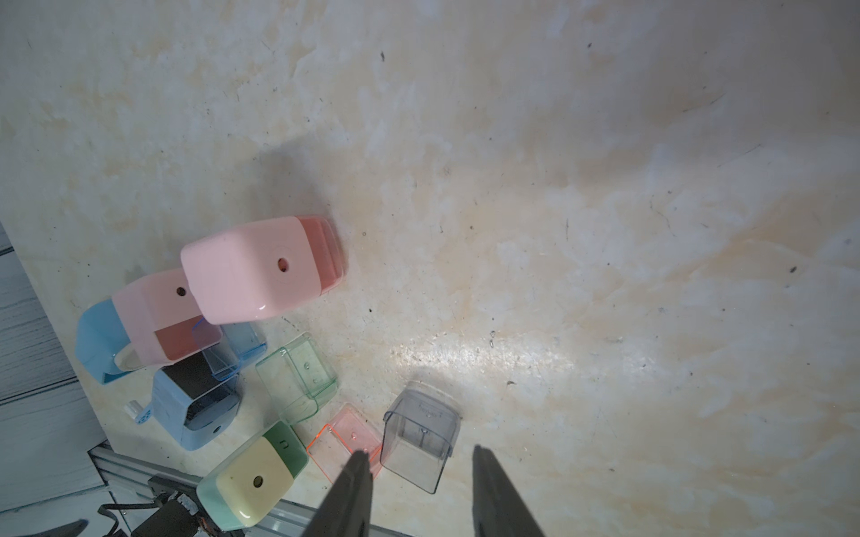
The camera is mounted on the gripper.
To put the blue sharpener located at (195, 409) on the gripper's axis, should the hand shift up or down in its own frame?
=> It's down.
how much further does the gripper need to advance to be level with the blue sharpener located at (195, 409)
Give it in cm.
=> Looks like 15.8 cm.
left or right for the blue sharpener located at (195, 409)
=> Left, judging by the image.
